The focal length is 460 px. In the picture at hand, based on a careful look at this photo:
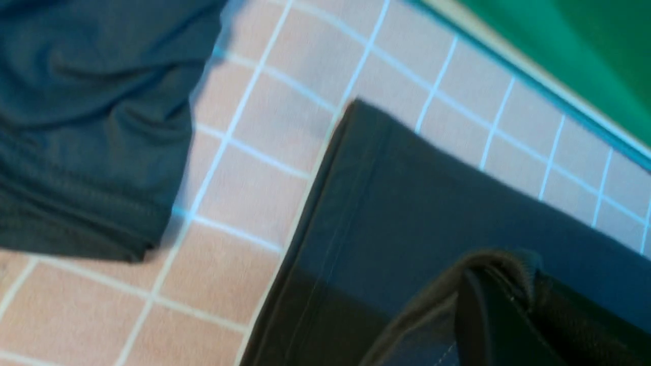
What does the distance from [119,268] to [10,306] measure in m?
0.041

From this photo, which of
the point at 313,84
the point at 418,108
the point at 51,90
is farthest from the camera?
the point at 418,108

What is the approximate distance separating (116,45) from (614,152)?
1.020ft

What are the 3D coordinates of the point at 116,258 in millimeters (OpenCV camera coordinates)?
(-88, 29, 192)

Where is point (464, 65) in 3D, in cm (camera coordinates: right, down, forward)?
(8.2, -7.4, 27.5)

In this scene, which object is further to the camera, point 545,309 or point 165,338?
point 165,338

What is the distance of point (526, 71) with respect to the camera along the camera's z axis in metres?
0.291

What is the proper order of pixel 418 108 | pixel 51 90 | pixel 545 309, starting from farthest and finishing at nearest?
pixel 418 108, pixel 51 90, pixel 545 309

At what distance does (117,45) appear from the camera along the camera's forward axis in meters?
0.197

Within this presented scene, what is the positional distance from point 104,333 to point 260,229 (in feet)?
0.255

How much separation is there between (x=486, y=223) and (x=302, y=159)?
115 millimetres

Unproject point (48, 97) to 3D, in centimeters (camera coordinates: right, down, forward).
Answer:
(-11.3, -3.7, 18.8)

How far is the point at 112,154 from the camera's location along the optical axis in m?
0.195

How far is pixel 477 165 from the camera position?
0.271 meters

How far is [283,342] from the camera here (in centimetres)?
21.4

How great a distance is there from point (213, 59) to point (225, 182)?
60 mm

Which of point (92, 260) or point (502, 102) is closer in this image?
point (92, 260)

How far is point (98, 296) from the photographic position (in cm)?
19.1

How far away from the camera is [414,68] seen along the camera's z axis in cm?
26.1

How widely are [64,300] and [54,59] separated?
9.8 centimetres

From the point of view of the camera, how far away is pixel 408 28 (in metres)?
0.262

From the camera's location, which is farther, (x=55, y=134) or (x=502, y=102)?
(x=502, y=102)

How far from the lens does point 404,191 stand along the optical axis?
248mm
